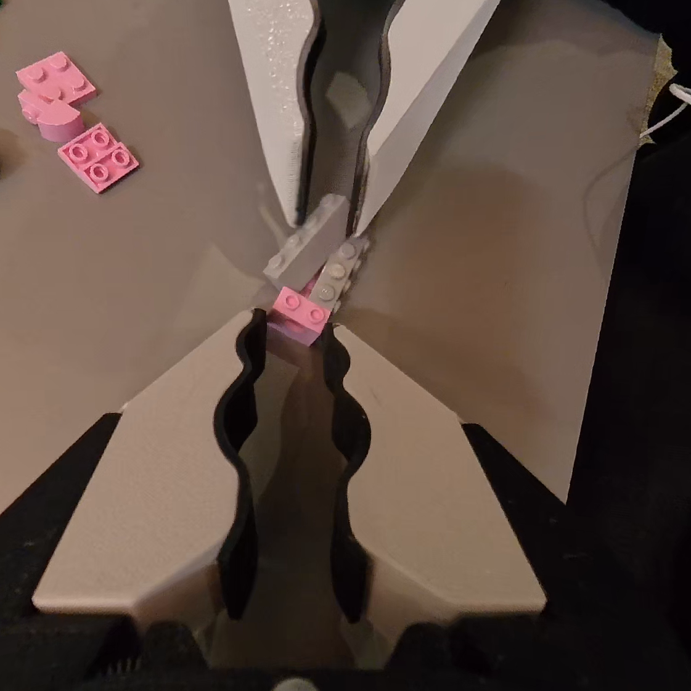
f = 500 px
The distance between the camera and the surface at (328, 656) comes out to 0.13 m.
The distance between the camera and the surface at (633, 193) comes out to 0.23 m.
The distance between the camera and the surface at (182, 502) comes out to 0.07 m.
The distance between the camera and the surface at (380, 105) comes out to 0.13 m.
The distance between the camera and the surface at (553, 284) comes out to 0.20 m.
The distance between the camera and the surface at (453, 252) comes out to 0.18 m.
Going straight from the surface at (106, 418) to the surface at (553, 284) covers 0.17 m.
